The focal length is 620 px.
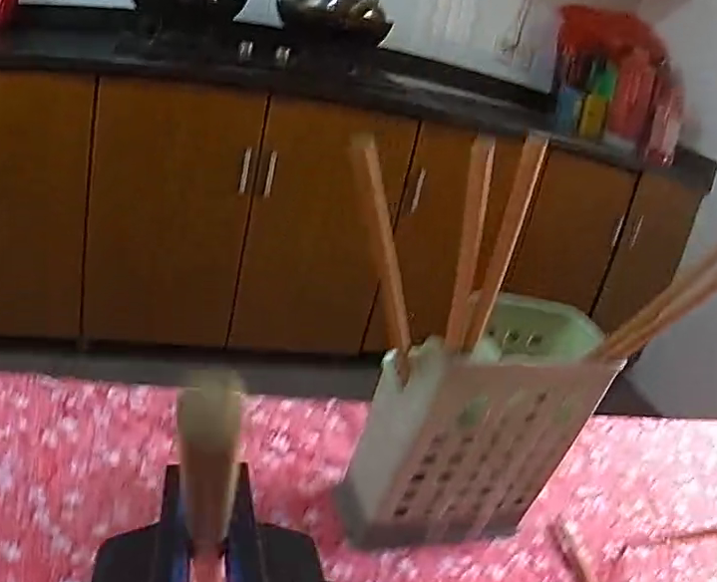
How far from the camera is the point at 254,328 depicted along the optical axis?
1.58 metres

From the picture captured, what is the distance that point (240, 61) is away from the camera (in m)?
1.33

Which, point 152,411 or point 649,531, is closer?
point 152,411

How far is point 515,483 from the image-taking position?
35.8 centimetres

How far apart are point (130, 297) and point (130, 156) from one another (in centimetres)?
35.6

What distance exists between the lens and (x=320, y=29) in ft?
4.87

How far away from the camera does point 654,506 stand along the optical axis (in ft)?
1.52

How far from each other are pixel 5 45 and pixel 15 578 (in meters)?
1.31

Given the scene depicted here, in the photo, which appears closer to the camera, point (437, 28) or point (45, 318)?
point (45, 318)

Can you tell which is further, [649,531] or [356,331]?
[356,331]

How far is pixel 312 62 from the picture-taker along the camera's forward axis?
1.50 m

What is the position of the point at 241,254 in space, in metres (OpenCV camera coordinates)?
(-0.279, -0.089, 1.459)

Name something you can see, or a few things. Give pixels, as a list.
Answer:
- single wooden chopstick (211, 452)

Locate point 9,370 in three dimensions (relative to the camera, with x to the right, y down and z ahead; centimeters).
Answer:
(-84.3, 18.9, 131.0)

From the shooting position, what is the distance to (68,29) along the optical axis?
147.0 cm

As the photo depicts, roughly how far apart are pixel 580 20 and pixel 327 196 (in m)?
1.29

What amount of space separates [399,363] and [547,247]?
156.5cm

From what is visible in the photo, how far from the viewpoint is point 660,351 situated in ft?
6.77
